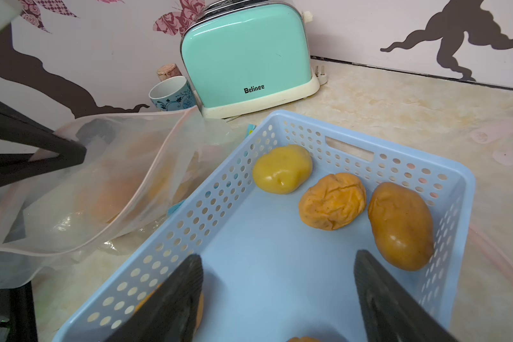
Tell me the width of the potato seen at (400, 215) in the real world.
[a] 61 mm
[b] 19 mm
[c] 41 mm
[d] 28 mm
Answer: [a]
